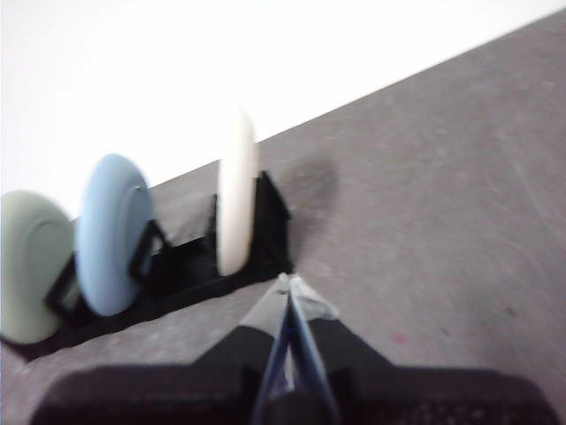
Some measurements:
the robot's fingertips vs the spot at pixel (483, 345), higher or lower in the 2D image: higher
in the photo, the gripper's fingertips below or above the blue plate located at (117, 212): below
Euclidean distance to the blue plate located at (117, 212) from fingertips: 35 centimetres
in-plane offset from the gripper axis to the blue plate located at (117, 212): left 18 centimetres; down 8 centimetres
